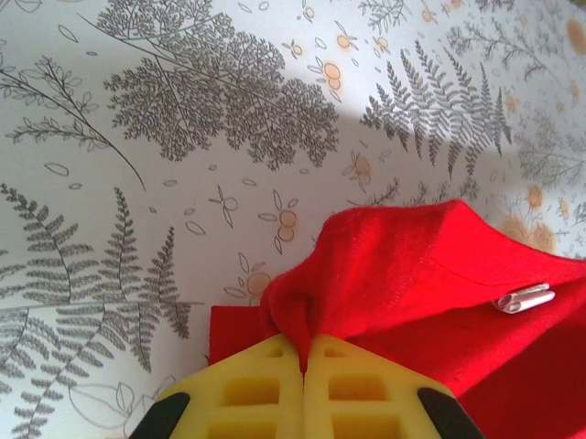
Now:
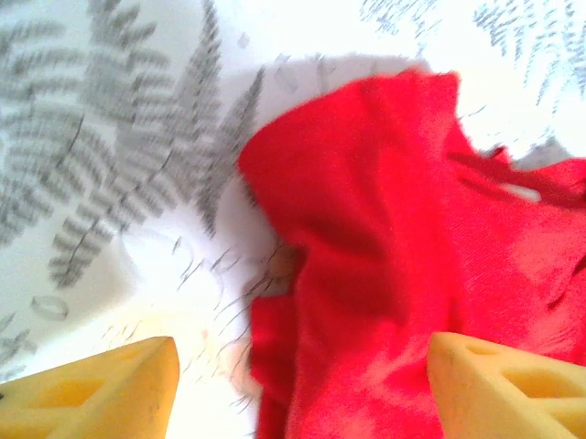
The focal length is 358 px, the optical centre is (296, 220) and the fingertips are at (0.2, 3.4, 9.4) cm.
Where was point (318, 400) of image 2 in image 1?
out of view
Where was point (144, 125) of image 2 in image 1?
[78, 301]
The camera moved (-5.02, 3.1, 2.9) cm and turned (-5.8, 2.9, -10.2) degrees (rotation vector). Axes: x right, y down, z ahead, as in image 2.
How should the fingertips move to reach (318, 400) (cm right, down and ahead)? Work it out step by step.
Same point in image 1: out of view, so can't triangulate
Depth ≈ 10.9 cm
Right of the camera = (x - centre x) · depth / focal length = (318 - 296) · 10.9 / 358 = 0.7 cm
Down from the camera = (y - centre y) · depth / focal length = (400 - 220) · 10.9 / 358 = 5.5 cm
Offset = (right, down, depth) - fingertips = (0.7, 5.5, 10.9) - (0.2, 3.4, 9.4) = (0.5, 2.1, 1.5) cm
Between the fingers? no
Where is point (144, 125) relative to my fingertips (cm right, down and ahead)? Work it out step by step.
Same point in image 1: (78, 301)
Lens distortion: small
Without the rotation = (78, 301) rotated by (5.8, -2.9, 10.2) degrees = (47, 224)
Parallax in y = 224 - 125 = 99 px
Pixels from centre = 224 - 220 = 4 px
Depth = (focal length · move down - pixels from centre · move ahead) / parallax = (358 · 3.1 - 4 · 2.9) / 99 = (1109.8 - 11.6) / 99 = 1098.2 / 99 = 11.1 cm
Right of the camera = (x - centre x) · depth / focal length = (144 - 296) · 11.1 / 358 = -4.7 cm
Down from the camera = (y - centre y) · depth / focal length = (125 - 220) · 11.1 / 358 = -2.9 cm
Offset = (right, down, depth) - fingertips = (-4.7, -2.9, 11.1) - (0.2, 3.4, 9.4) = (-4.9, -6.3, 1.7) cm
Between the fingers? no
